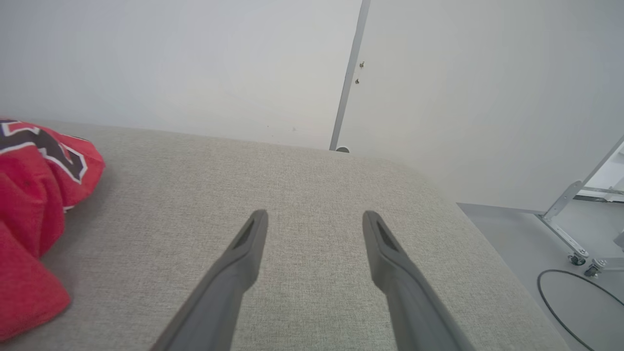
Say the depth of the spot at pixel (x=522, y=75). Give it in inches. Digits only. 24.2
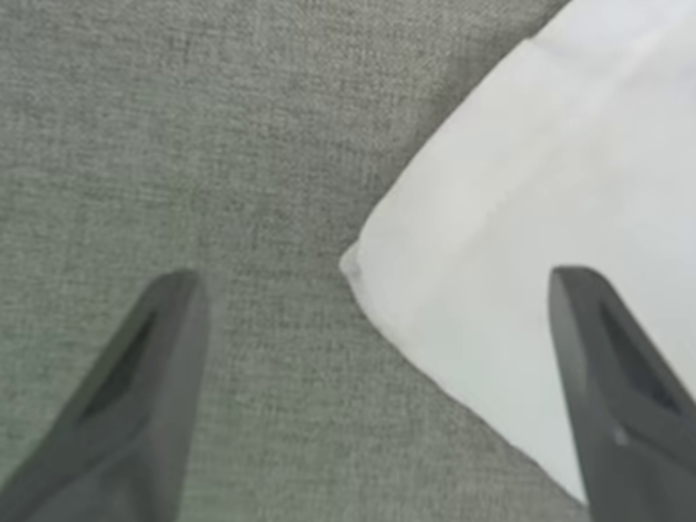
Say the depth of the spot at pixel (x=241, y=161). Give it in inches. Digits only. 6.0
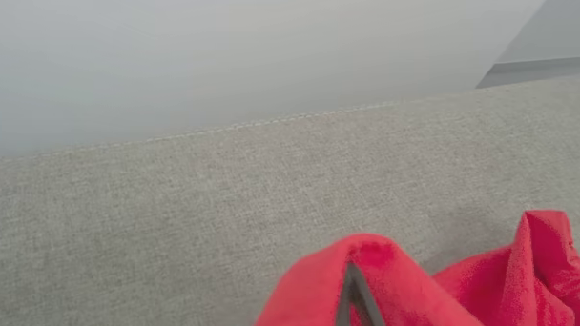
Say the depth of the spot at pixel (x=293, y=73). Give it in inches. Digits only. 19.9
